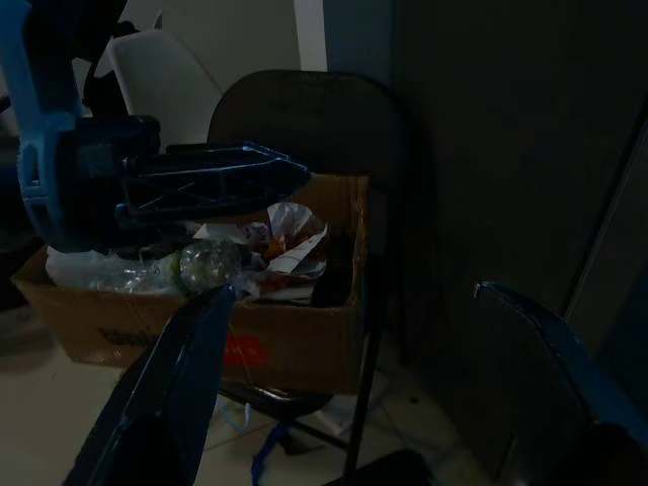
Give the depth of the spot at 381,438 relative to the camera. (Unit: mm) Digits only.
846
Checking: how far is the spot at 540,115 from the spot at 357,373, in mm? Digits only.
385
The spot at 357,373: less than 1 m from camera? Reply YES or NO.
YES
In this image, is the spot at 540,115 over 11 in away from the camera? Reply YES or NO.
YES
